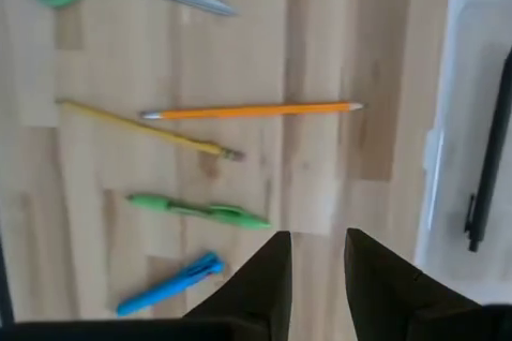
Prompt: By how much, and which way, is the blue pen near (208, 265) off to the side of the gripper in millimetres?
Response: left: 78

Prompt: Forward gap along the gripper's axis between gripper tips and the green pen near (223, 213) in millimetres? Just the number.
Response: 177

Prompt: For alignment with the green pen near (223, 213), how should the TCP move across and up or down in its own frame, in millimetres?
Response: left: 63; down: 75

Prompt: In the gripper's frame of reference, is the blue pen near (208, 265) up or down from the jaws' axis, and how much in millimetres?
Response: down: 124

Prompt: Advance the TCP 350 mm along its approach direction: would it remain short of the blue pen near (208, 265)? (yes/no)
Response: No

